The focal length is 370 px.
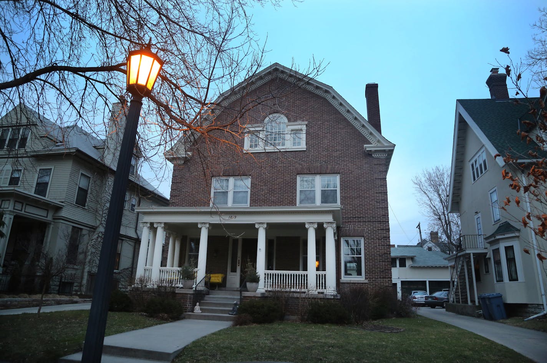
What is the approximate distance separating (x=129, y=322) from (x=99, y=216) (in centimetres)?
1307

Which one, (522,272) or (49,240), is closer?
(522,272)

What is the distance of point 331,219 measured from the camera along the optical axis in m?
13.5

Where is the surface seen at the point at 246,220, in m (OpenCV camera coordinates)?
(-1.07, 1.52, 14.25)

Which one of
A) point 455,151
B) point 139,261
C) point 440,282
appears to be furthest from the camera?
point 440,282

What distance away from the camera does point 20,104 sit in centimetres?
613

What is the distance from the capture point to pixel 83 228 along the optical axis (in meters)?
20.7

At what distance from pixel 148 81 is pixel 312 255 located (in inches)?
401

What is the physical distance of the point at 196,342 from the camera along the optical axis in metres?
7.62

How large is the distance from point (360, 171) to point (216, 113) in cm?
981

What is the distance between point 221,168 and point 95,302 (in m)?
13.4

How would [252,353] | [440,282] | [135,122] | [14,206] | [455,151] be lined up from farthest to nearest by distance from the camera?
[440,282], [455,151], [14,206], [252,353], [135,122]

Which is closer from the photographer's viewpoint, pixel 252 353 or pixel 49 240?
pixel 252 353

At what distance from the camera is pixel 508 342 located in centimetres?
902

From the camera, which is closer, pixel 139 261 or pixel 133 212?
pixel 139 261

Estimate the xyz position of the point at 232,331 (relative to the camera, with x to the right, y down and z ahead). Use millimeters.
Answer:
(-1035, 3754, 9180)

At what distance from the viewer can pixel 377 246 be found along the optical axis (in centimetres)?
1537

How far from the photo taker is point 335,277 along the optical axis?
13.7 metres

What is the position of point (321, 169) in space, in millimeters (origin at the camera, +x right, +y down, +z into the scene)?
(2177, -559, 16672)

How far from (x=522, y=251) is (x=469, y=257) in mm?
5954

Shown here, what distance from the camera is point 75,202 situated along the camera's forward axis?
20188 mm

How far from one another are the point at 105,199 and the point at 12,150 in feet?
53.2

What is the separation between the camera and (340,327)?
10516 mm
